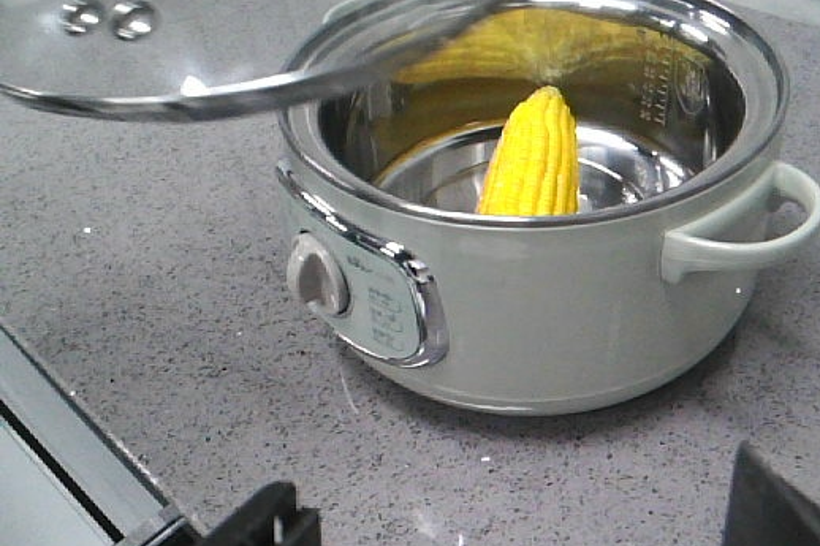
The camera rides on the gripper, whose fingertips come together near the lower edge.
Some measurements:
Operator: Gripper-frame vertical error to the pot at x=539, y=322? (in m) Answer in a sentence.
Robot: The up/down offset of the pot at x=539, y=322 from the tool axis, in the gripper's own frame, is 0.044 m down.
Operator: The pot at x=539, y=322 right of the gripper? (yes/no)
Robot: Yes.
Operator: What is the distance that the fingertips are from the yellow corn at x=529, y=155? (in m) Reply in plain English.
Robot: Straight-line range from the fingertips to the yellow corn at x=529, y=155: 0.310 m.
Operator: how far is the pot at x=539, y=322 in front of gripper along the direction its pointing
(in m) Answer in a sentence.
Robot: The pot at x=539, y=322 lies ahead of the gripper tips, along the gripper axis, by 0.206 m.
